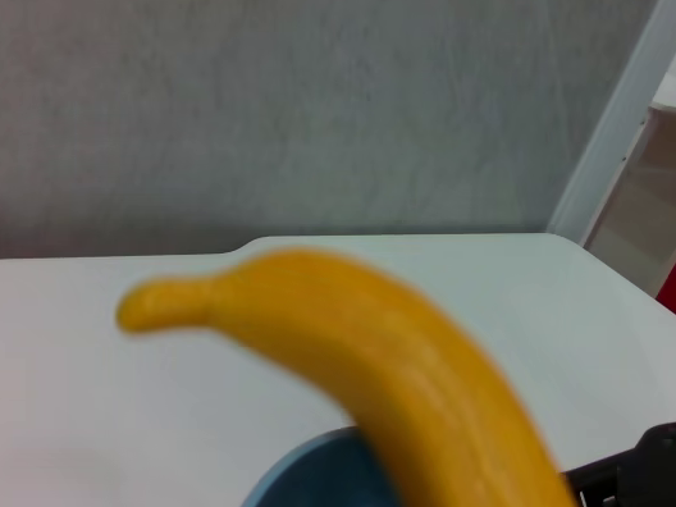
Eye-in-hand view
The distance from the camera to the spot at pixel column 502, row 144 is 72.3 centimeters.
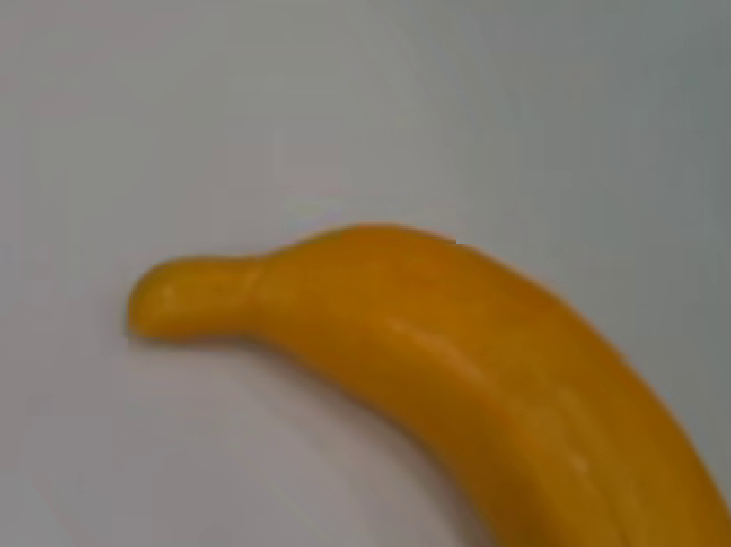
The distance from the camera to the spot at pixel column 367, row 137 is 27.0 centimeters.
